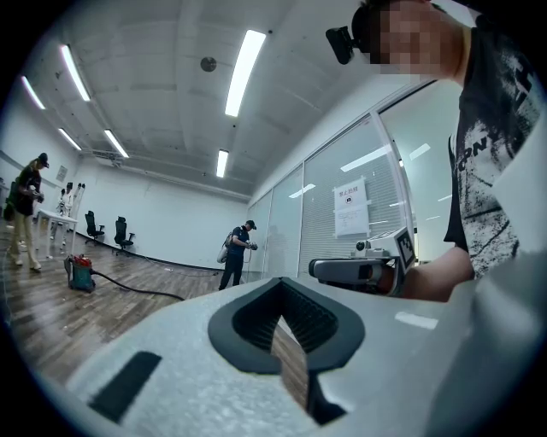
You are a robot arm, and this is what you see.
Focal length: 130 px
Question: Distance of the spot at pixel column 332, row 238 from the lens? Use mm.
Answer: 1184 millimeters

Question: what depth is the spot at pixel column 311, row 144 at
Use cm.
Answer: 168.9 centimeters

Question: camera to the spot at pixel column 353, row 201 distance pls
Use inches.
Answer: 40.6 inches

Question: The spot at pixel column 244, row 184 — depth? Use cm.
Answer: 462.8 centimeters

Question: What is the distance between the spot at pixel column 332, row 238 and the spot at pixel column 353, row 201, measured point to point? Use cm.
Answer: 39.2 centimeters

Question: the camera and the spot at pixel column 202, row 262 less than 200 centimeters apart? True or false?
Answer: false

